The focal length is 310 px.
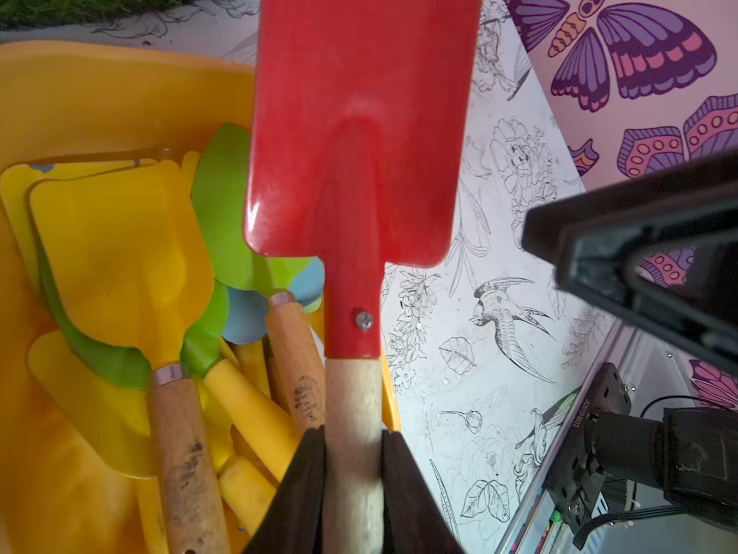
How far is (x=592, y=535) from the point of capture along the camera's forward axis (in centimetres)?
36.3

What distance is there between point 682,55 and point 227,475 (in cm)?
62.0

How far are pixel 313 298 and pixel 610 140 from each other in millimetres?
531

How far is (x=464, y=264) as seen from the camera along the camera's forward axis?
323 mm

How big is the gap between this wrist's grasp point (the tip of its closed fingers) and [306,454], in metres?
0.019

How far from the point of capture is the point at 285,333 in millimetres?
157

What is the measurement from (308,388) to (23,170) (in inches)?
6.43

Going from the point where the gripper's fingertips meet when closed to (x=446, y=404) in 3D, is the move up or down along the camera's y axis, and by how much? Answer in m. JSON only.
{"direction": "down", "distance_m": 0.058}

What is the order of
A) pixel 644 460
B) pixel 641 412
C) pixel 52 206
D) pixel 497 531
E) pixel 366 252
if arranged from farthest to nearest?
pixel 641 412
pixel 644 460
pixel 497 531
pixel 52 206
pixel 366 252

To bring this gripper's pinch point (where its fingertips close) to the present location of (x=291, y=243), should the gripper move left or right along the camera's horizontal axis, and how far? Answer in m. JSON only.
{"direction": "left", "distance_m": 0.020}

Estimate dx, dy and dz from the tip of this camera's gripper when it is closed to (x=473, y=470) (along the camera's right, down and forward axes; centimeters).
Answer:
(9.8, 11.6, 19.4)

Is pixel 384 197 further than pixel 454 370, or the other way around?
pixel 454 370

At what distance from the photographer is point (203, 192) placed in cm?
17.7

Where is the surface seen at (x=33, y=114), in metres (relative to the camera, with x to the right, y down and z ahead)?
(-0.150, -0.068, 0.130)

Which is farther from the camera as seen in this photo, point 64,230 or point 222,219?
point 222,219

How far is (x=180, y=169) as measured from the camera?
0.172 m

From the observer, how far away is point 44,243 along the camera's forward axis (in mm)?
136

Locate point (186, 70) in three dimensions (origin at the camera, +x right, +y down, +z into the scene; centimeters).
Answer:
(-9.1, -9.6, 14.9)

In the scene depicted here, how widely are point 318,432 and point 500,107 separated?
0.435m

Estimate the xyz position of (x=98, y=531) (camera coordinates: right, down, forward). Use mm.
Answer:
(-129, 113, 143)

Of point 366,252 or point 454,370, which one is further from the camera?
point 454,370

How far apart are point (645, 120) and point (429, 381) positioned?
1.544ft

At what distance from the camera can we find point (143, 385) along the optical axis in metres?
0.149

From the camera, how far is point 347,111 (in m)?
0.094

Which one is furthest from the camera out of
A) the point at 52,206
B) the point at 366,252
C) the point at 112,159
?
the point at 112,159

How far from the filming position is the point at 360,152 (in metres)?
0.095

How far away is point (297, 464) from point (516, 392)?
319mm
